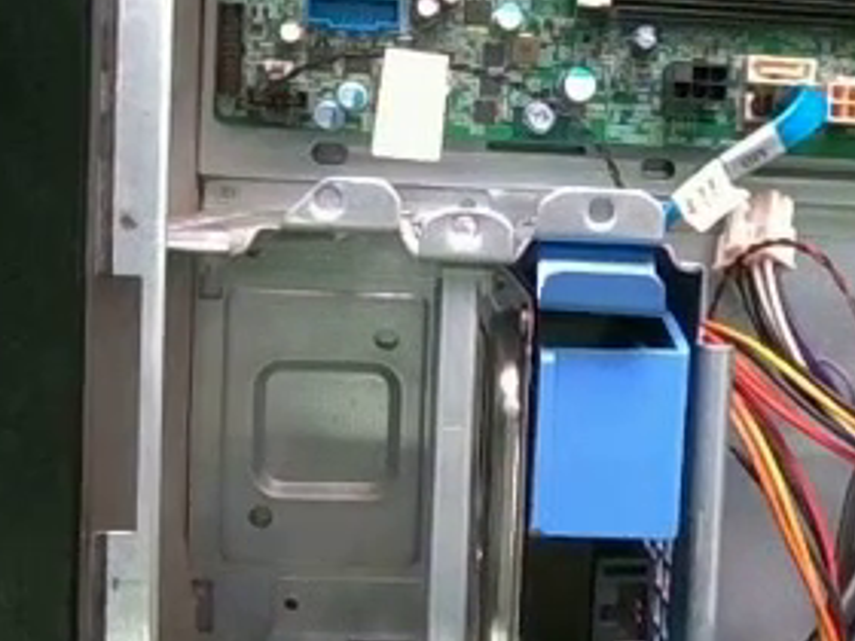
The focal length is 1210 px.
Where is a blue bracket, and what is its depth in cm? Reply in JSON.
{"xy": [612, 373], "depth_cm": 16.5}
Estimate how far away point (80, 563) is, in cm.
14.5
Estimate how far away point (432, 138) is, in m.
0.239
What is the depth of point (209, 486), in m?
0.314
